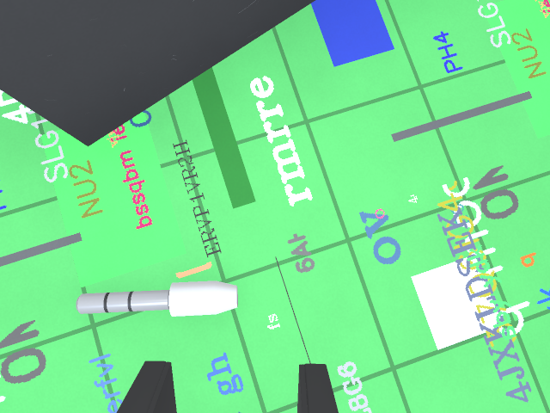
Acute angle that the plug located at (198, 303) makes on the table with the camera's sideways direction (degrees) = 2°
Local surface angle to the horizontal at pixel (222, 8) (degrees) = 90°
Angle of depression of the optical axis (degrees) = 82°
